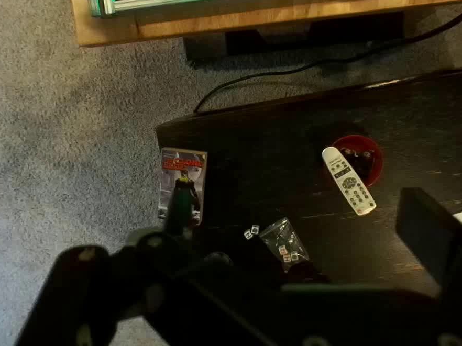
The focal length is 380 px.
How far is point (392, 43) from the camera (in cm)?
115.4
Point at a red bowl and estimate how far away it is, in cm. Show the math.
Location: (375, 165)
Edge pixels: (347, 135), (380, 175)
Size in the image = sqrt((380 - 347)^2 + (175 - 135)^2) = 52 px
True size ≈ 10.6 cm
Depth = focal length * true size / size in the image = 380 * 10.6 / 52 = 77.5 cm
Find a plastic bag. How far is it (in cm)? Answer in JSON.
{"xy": [285, 242], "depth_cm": 92.0}
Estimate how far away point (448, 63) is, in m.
1.16
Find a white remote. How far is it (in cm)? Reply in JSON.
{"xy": [349, 181], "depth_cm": 78.1}
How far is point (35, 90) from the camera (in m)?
1.41
